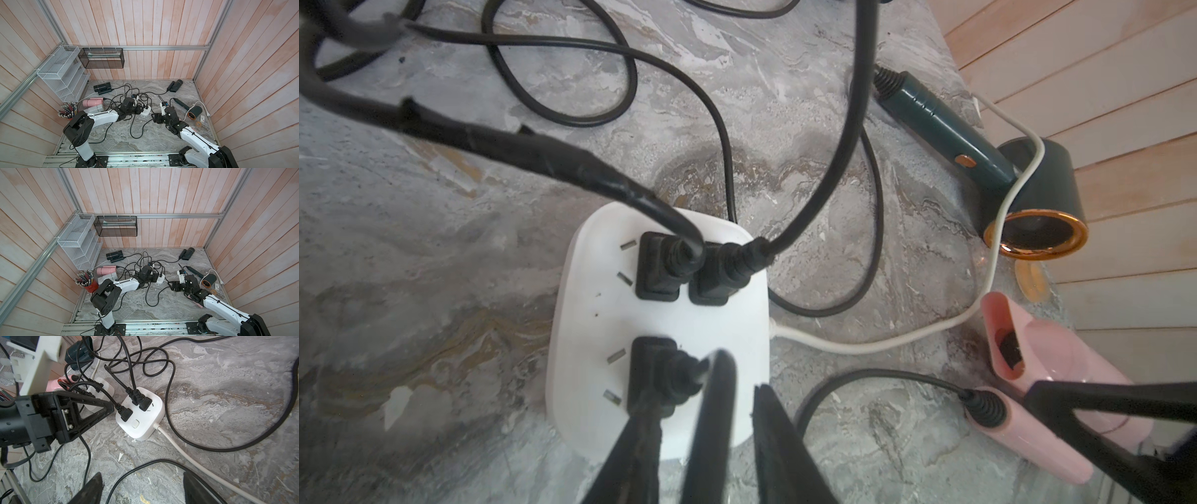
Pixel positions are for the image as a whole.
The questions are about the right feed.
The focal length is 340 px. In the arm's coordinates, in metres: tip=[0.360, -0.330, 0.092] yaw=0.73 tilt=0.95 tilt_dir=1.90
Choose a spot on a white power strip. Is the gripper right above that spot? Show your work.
White power strip: pixel (600, 319)
Spot straight below the gripper: (707, 401)
Error right in the picture ≈ -0.024 m
Error up in the picture ≈ 0.023 m
Picture right, in the arm's axes = (cos(yaw), sin(yaw)) = (cos(0.73), sin(0.73)) = (0.745, 0.667)
Picture up, in the arm's axes = (-sin(yaw), cos(yaw)) = (-0.667, 0.745)
Move = error right × picture right + error up × picture up = -0.024 × (0.745, 0.667) + 0.023 × (-0.667, 0.745) = (-0.033, 0.001) m
Goal = tip + move = (0.360, -0.330) + (-0.033, 0.001) = (0.327, -0.329) m
Distance to move = √((-0.033)² + 0.001²) = 0.033 m
Lined up (within 0.02 m)? 0.033 ≥ 0.02, so no
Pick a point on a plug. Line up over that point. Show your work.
Plug: pixel (652, 372)
Spot straight below the gripper: (707, 401)
Error right in the picture ≈ -0.007 m
Error up in the picture ≈ 0.006 m
Picture right, in the arm's axes = (cos(yaw), sin(yaw)) = (cos(0.73), sin(0.73)) = (0.745, 0.667)
Picture up, in the arm's axes = (-sin(yaw), cos(yaw)) = (-0.667, 0.745)
Move = error right × picture right + error up × picture up = -0.007 × (0.745, 0.667) + 0.006 × (-0.667, 0.745) = (-0.009, 0.000) m
Goal = tip + move = (0.360, -0.330) + (-0.009, 0.000) = (0.351, -0.330) m
Distance to move = √((-0.009)² + 0.000²) = 0.009 m
Lined up to begin with (within 0.02 m)? 0.009 < 0.02, so yes
